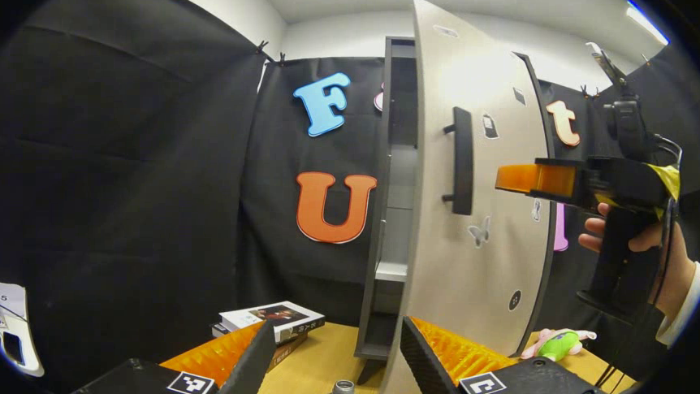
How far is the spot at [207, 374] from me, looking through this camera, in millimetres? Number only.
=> 74
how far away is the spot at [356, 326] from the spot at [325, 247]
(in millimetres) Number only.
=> 357
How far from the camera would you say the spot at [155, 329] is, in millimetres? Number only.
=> 600
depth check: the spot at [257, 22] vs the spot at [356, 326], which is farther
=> spot at [257, 22]
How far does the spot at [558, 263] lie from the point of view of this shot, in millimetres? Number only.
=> 741
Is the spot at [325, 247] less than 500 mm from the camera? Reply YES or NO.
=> NO
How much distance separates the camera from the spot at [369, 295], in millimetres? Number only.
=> 453
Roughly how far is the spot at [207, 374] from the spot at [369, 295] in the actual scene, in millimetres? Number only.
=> 410
